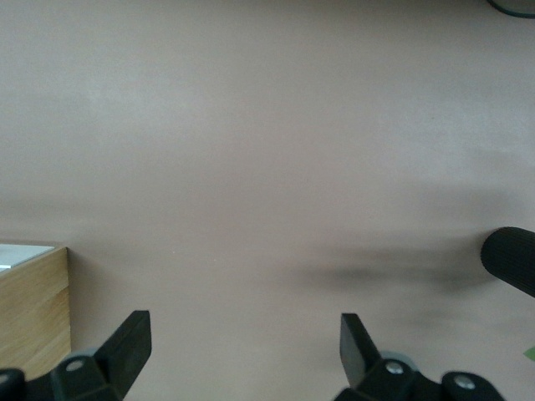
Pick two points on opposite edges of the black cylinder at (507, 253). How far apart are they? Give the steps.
True size ≈ 9.8 cm
Edge pixels: (507, 227), (507, 282)
Apparent size = 282 - 227 = 55 px
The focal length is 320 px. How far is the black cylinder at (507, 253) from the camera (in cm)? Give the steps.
Depth = focal length × true size / apparent size = 320 × 9.8 / 55 = 57.0 cm
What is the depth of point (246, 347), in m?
0.62
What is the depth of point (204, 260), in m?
0.59
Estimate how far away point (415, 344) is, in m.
0.61
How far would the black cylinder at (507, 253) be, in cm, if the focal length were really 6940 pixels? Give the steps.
Depth = focal length × true size / apparent size = 6940 × 9.8 / 55 = 1236.6 cm
